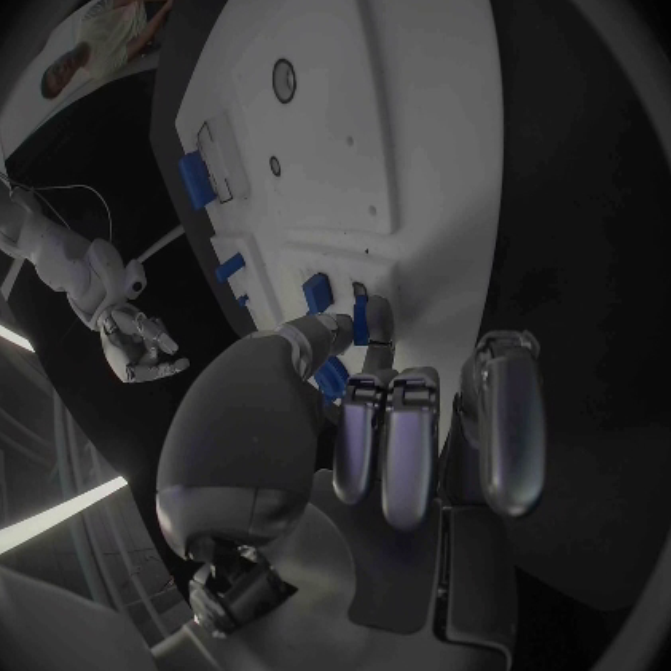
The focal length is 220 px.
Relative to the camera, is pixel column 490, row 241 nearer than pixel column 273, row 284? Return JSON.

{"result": true}

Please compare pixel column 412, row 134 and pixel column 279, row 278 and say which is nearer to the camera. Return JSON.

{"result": "pixel column 412, row 134"}

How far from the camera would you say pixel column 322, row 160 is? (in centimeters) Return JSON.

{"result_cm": 10.9}

